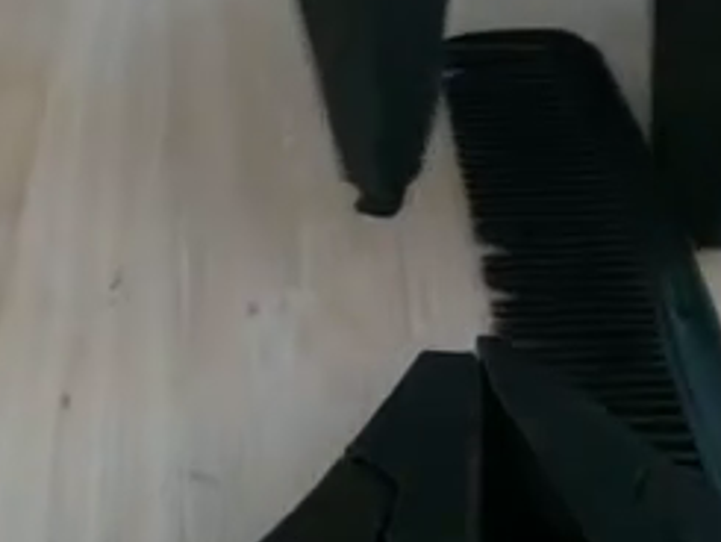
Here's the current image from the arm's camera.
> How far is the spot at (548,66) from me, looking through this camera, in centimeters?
14.5 centimeters
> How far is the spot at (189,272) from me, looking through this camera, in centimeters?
11.7 centimeters
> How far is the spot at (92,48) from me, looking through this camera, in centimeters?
13.2 centimeters
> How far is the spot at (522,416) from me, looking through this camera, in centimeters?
8.5 centimeters
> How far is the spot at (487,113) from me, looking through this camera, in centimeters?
13.9 centimeters
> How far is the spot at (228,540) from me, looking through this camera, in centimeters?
10.1 centimeters
